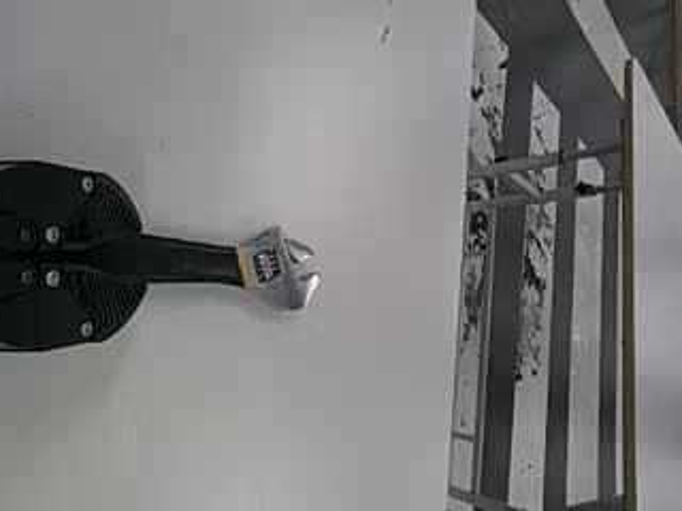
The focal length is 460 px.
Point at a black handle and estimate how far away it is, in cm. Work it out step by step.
Pixel: (154, 260)
Opposite edges: (160, 281), (166, 239)
Size in pixels = sqrt((166 - 160)**2 + (281 - 239)**2) = 42 px
Real size ~ 2.0 cm
Distance from the camera = focal length * real size / size in pixels = 460 * 2.0 / 42 = 21.9 cm
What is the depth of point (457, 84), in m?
0.447
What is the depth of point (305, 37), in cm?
31.5
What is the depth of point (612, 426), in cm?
310.3
